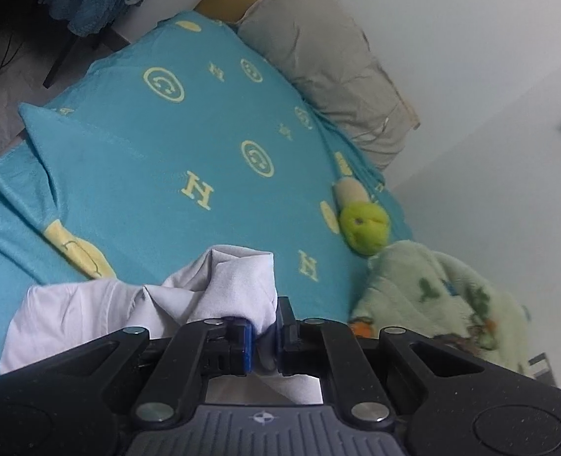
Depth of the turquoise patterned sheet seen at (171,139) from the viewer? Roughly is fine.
47 cm.

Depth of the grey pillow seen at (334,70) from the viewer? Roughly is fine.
105 cm.

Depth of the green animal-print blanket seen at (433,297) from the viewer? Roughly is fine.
57 cm.

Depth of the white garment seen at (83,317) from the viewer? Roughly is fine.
20 cm.

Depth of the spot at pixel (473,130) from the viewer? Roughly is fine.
142 cm.

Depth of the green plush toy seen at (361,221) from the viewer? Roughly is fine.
77 cm.

